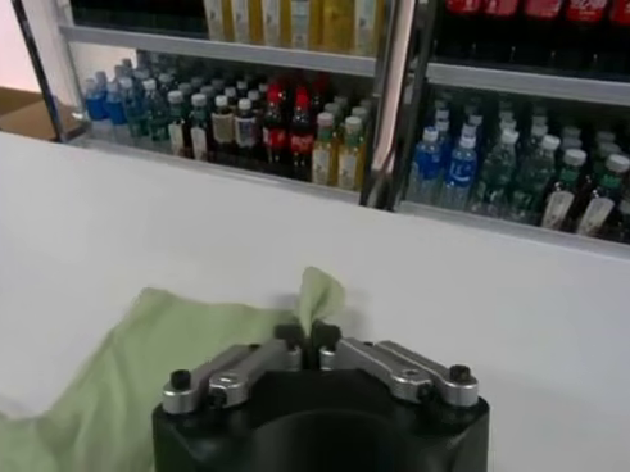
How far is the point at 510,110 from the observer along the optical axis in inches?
41.08

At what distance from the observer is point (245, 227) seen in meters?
0.294

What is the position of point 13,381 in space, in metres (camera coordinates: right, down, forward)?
(-0.144, 0.069, 0.192)

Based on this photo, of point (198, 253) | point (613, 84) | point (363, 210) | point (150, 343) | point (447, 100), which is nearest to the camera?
point (150, 343)

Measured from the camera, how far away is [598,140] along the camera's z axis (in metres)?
0.976

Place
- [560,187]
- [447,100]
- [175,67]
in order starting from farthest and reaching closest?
[175,67] > [447,100] > [560,187]

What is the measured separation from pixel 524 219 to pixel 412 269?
2.837ft

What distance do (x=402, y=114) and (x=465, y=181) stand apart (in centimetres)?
25.5

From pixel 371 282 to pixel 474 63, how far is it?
0.783 m

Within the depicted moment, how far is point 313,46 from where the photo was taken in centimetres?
96.7

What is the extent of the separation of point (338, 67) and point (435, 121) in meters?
0.277

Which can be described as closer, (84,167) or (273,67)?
(84,167)

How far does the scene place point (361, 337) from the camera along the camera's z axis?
22.3cm

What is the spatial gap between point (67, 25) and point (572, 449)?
1398mm

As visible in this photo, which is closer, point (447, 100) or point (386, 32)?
point (386, 32)

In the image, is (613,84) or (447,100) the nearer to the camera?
(613,84)

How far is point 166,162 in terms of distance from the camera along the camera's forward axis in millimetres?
1210

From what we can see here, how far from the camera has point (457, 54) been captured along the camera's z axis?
894 mm

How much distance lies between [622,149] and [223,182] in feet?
3.235

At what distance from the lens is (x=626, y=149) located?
95.8 centimetres

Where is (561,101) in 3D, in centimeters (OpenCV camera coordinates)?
(59.5, -32.4, 105.7)

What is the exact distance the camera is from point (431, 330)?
23.0 cm

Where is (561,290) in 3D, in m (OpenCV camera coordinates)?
(0.147, 0.033, 0.259)
